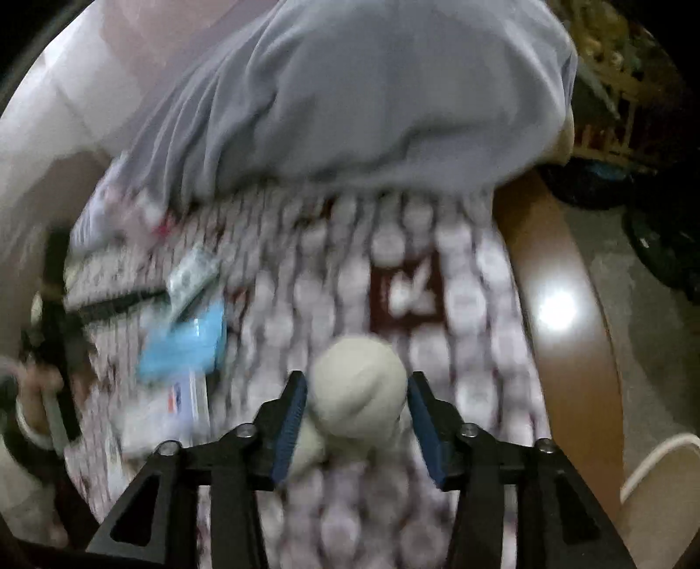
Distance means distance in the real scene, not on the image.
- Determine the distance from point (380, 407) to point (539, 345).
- 11.3 cm.
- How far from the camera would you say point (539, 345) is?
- 13.5 cm.
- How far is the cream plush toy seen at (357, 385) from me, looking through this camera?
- 9.1 cm.
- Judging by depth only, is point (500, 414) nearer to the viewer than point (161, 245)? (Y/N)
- Y.
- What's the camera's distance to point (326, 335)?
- 18.4 cm.
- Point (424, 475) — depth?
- 12.1 cm.
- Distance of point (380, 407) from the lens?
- 9.1 cm.
